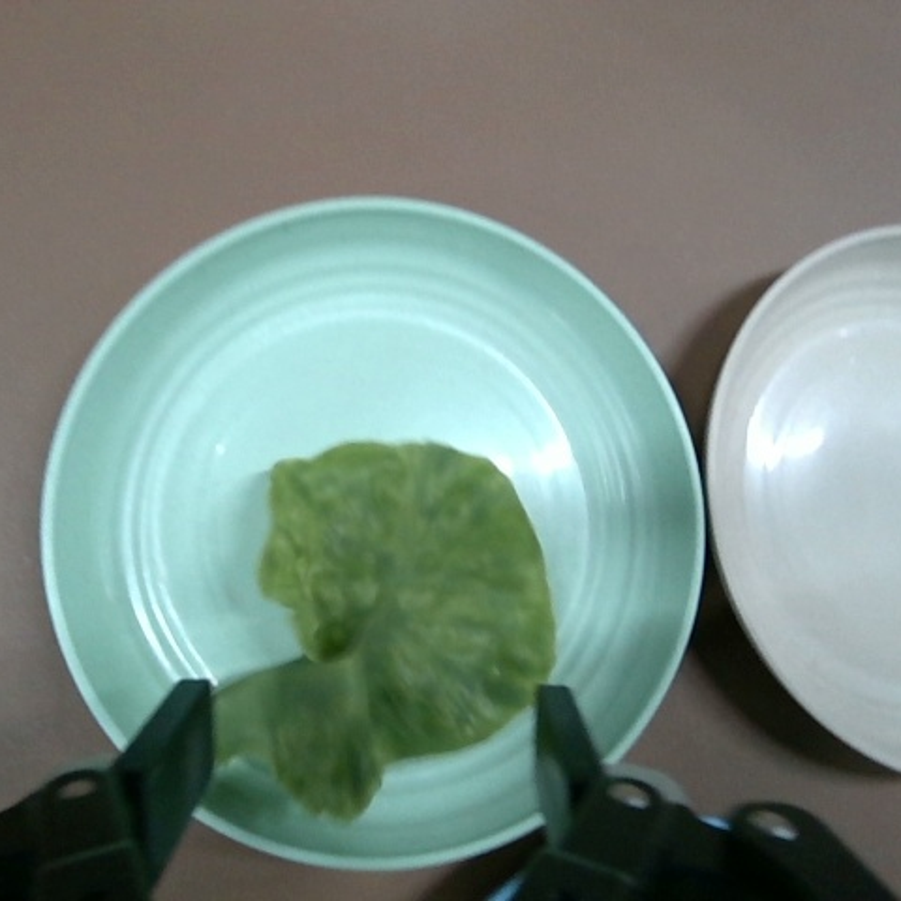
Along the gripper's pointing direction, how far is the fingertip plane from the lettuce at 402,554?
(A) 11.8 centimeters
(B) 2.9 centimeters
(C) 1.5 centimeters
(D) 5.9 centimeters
D

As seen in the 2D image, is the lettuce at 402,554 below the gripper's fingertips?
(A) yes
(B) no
B

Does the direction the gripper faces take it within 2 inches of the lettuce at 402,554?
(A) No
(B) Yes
B

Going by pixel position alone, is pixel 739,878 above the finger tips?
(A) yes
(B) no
B

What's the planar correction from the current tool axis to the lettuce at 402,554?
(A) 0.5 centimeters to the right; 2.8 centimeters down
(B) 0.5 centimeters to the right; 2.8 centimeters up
B

